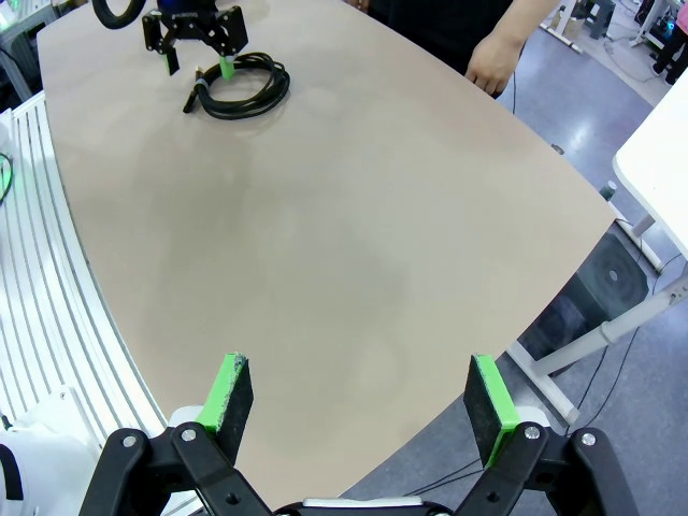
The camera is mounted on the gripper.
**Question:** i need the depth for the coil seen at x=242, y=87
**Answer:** From the lens, the coil seen at x=242, y=87 is about 0.518 metres away.

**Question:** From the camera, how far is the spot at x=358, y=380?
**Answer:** The z-distance from the camera to the spot at x=358, y=380 is 0.345 metres.

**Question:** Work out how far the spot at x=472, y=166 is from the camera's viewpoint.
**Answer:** The spot at x=472, y=166 has a depth from the camera of 0.470 metres.

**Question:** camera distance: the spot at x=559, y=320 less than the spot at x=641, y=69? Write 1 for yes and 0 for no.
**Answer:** 1

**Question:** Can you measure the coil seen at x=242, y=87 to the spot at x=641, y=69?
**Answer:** From the coil seen at x=242, y=87 to the spot at x=641, y=69 it is 3.662 metres.

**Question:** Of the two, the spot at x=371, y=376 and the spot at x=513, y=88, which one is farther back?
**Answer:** In terms of distance to the camera, between the spot at x=371, y=376 and the spot at x=513, y=88 the larger belongs to the spot at x=513, y=88.

